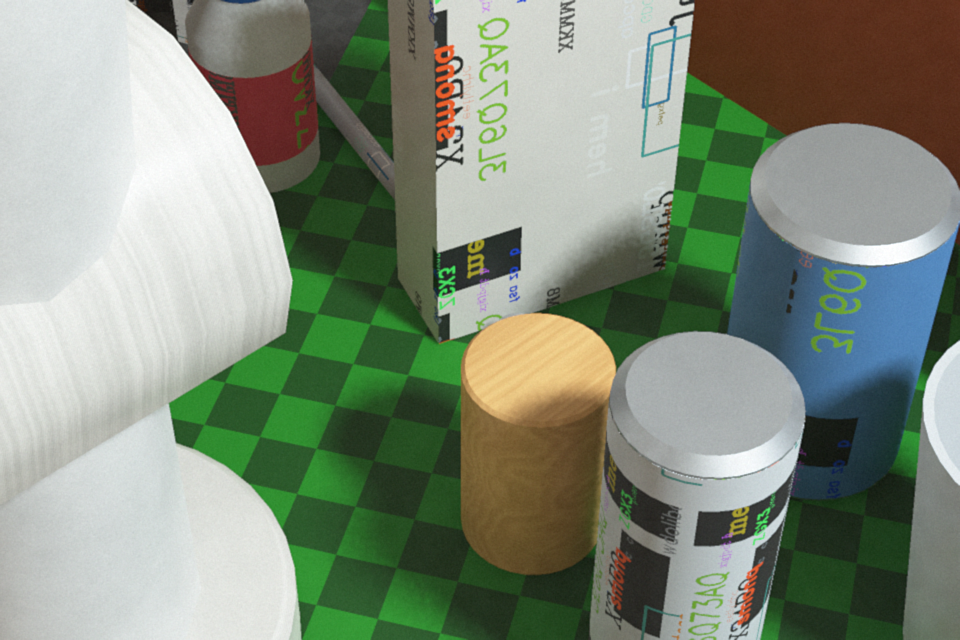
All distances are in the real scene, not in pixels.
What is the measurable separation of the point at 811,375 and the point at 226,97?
0.26m

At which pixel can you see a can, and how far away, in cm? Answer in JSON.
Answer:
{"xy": [845, 289], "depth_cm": 55.5}

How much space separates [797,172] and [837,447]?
99 mm

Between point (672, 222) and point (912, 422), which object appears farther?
point (672, 222)

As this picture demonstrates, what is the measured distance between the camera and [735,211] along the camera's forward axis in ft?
2.42

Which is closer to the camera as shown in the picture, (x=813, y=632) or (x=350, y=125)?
(x=813, y=632)

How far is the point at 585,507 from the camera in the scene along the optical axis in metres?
0.59

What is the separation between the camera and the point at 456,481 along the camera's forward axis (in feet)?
2.10

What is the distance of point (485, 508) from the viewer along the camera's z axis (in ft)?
1.95

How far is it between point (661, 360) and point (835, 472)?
146mm

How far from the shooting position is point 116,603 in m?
0.51

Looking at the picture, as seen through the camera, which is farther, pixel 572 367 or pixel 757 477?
pixel 572 367

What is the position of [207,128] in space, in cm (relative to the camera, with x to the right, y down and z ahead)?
(-6.6, -4.6, 43.8)

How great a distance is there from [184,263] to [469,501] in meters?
0.19

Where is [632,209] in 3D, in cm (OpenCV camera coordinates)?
(5.7, -4.2, 68.1)

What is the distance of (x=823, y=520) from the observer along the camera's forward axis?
0.63m

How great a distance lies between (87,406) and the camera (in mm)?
434

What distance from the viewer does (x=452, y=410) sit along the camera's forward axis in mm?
663
